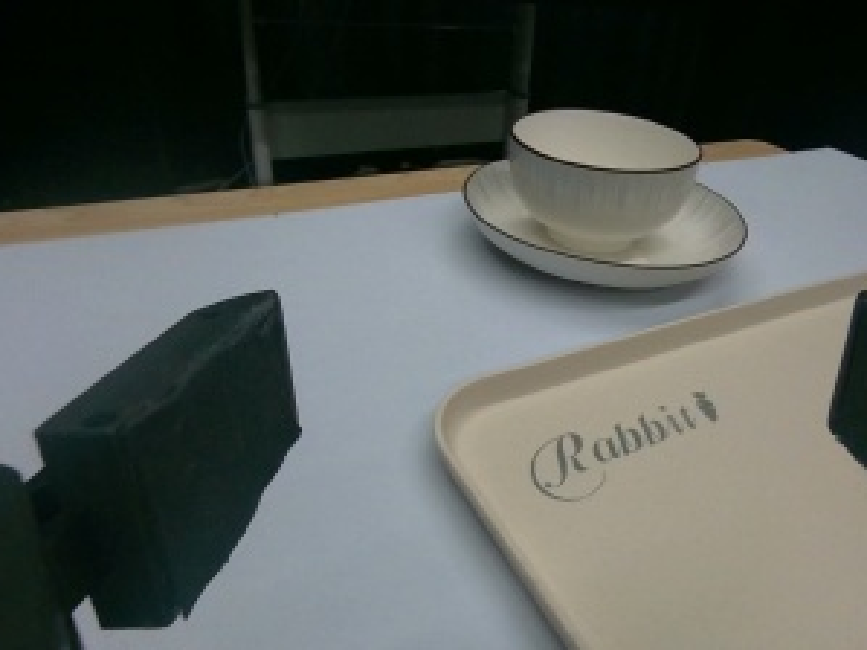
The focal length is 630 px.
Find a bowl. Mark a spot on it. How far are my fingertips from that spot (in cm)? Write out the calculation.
Where the fingertips would meet: pixel (549, 321), depth ≈ 10.8 cm
Bowl: pixel (610, 143), depth ≈ 42.3 cm
Ahead = object depth − fingertip depth = 42.3 − 10.8 = 31.5 cm
Right of the fingertips ≈ 5.5 cm
Down from the fingertips ≈ -13.3 cm
Straight-line distance = √(ahead² + right² + down²) = √(31.5² + 5.5² + (-13.3)²) = 34.6 cm
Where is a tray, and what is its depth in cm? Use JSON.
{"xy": [729, 573], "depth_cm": 21.3}
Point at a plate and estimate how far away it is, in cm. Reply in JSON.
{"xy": [700, 239], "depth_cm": 42.3}
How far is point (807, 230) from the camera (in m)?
0.49
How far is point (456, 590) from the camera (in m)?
0.20
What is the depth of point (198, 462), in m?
0.07
